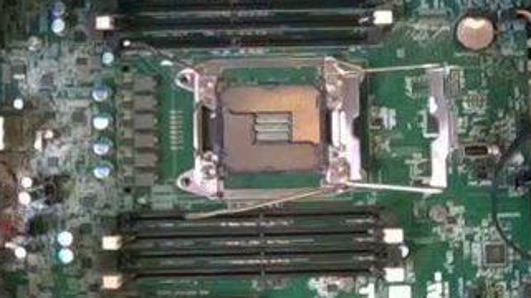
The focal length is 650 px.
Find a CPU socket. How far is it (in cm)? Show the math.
Position in the image: (273, 118)
Edge pixels: (194, 128), (353, 128)
Size in pixels = 353 - 194 = 159 px
True size: about 8.6 cm
Distance from the camera = focal length * true size / size in pixels = 650 * 8.6 / 159 = 35.2 cm
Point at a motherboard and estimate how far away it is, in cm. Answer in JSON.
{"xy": [237, 139], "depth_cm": 35.6}
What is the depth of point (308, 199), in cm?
35.6
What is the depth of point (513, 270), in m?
0.354
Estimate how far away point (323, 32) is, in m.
0.359
